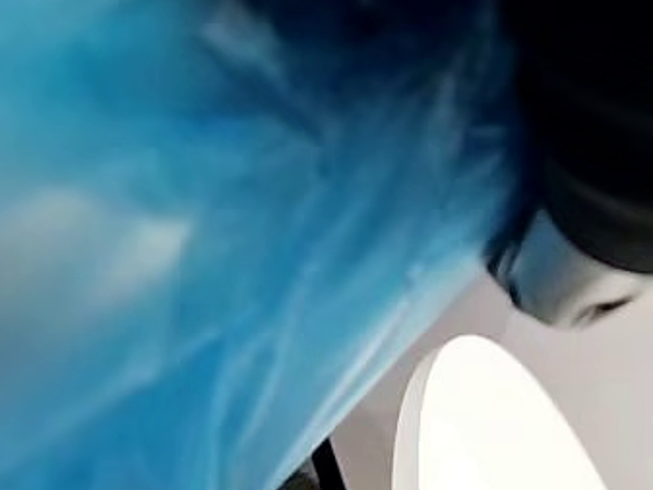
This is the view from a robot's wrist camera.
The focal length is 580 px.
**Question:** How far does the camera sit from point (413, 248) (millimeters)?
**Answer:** It's 92 mm away.

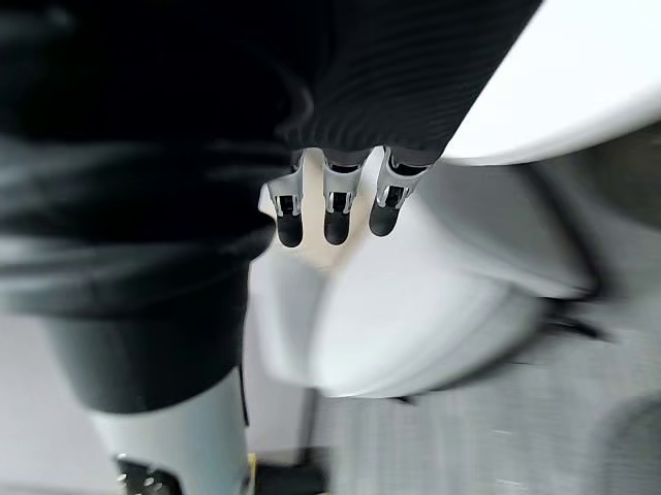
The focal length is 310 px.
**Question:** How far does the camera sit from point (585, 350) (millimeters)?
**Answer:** It's 617 mm away.

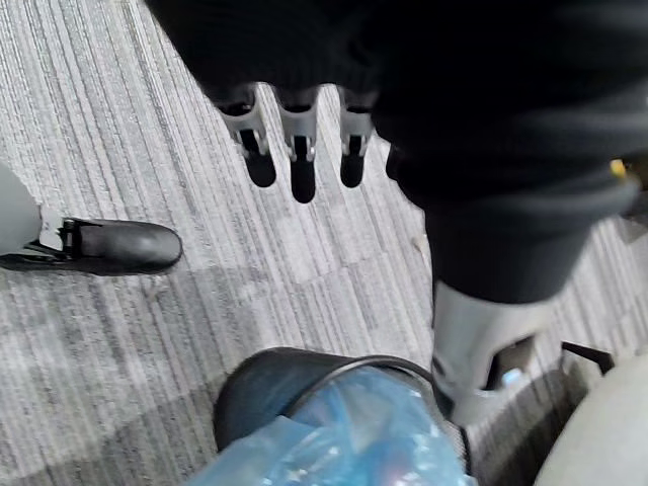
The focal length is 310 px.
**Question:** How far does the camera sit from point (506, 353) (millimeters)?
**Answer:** It's 65 mm away.

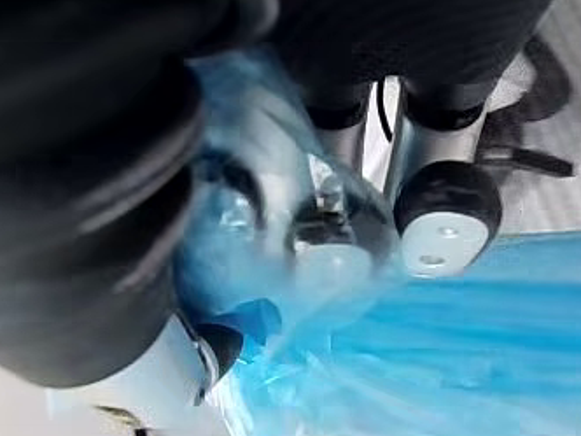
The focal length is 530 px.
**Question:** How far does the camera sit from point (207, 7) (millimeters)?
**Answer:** It's 53 mm away.

